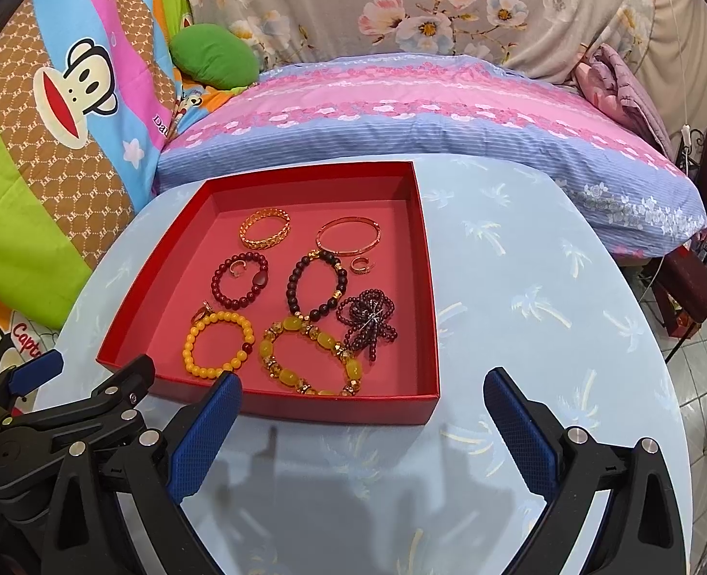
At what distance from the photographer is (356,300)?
0.725 ft

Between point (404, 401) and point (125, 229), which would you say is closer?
point (404, 401)

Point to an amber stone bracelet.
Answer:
[311,355]

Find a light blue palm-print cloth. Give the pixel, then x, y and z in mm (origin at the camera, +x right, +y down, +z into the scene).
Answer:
(531,275), at (156, -11, 231)

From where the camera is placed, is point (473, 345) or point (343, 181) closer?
point (473, 345)

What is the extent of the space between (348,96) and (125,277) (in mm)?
545

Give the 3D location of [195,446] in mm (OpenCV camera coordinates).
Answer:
(-44, 44, 66)

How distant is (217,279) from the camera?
0.263 metres

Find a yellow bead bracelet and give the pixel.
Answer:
(218, 345)

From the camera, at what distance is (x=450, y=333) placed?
20.6cm

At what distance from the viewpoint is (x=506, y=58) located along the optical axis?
0.807 metres

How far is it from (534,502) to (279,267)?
10.75 inches

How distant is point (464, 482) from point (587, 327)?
159mm

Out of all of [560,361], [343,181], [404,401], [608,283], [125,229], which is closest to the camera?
[404,401]

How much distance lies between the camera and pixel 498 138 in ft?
1.284

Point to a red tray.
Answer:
(427, 275)

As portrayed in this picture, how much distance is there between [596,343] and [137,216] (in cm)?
63.0

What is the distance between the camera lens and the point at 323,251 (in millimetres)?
270

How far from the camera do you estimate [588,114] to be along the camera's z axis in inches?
22.34

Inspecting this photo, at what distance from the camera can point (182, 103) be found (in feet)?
1.946

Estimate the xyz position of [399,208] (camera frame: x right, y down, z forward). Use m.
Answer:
(0.048, -0.084, 0.307)
